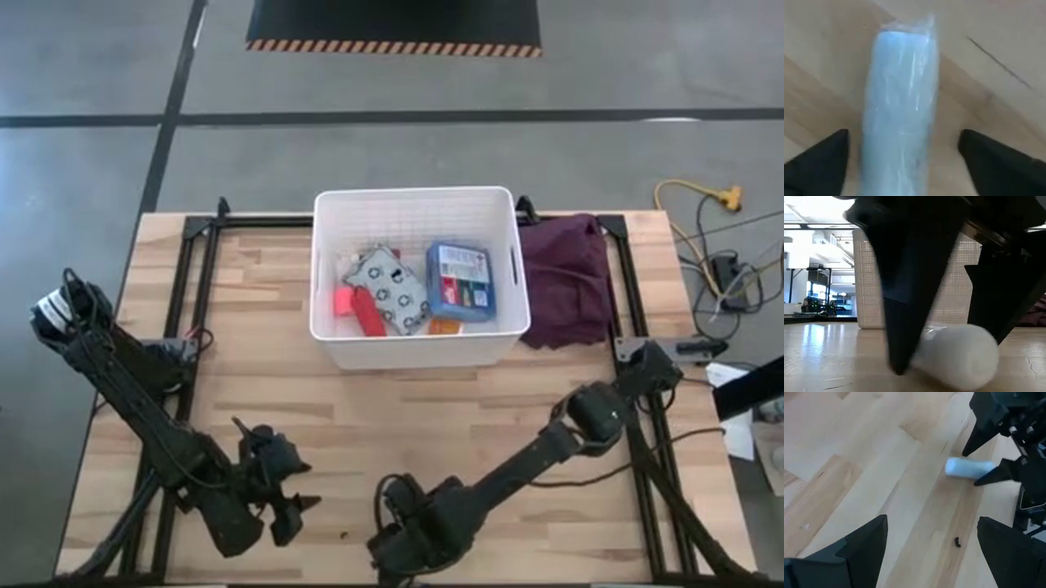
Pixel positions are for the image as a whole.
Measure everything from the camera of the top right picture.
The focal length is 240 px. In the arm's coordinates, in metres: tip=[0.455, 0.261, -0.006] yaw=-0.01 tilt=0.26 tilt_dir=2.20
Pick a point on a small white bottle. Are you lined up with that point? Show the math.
Small white bottle: pixel (899, 125)
Where the gripper would land: (912, 142)
Offset right in the image ≈ -0.004 m
Offset up in the image ≈ 0.013 m
Image right, in the arm's axes = (cos(yaw), sin(yaw)) = (cos(-0.01), sin(-0.01)) = (1.000, -0.010)
Image up, in the arm's axes = (-sin(yaw), cos(yaw)) = (0.010, 1.000)
Move = offset right * image right + offset up * image up = -0.004 * (1.000, -0.010) + 0.013 * (0.010, 1.000) = (-0.004, 0.013) m
Goal = tip + move = (0.455, 0.261) + (-0.004, 0.013) = (0.451, 0.274) m
Distance to move = sqrt((-0.004)^2 + 0.013^2) = 0.014 m
Lined up (within 0.02 m)? 0.014 < 0.02, so yes
